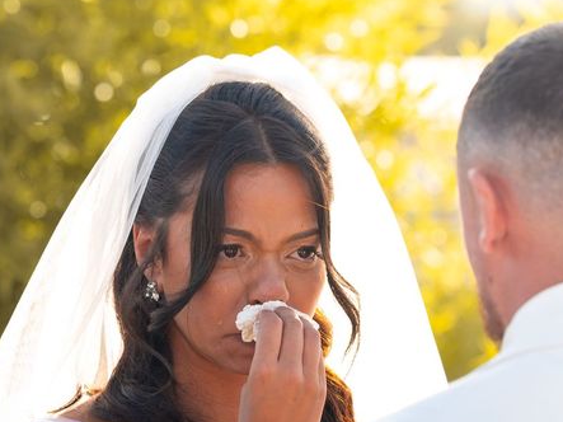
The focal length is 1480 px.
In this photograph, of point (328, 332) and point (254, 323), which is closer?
point (254, 323)

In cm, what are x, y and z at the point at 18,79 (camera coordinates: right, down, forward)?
(-111, -56, 627)

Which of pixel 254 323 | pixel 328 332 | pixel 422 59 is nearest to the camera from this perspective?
pixel 254 323

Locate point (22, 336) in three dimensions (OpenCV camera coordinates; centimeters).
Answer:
(-65, 31, 371)

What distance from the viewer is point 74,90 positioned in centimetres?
642

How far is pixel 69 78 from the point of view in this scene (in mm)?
6288

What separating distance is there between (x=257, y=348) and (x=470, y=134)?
1101 mm

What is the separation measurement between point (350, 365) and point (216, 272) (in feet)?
2.40

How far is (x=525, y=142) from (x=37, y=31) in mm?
4678

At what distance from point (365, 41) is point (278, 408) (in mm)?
4033

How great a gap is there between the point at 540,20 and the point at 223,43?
1.64 metres

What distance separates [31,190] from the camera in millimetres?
6319

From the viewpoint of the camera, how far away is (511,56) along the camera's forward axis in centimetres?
200

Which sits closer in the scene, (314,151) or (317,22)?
(314,151)

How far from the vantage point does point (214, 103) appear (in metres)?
3.58

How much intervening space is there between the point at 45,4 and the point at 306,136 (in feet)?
10.1

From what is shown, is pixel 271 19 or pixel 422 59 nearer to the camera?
pixel 271 19

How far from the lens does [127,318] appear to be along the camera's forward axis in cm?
353

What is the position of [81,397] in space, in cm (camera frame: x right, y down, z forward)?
(-48, 45, 356)

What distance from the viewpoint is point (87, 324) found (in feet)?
11.8

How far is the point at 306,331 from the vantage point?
3.06 meters

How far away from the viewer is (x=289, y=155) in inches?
136

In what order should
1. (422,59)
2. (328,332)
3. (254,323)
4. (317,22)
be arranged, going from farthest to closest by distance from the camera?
(422,59) → (317,22) → (328,332) → (254,323)
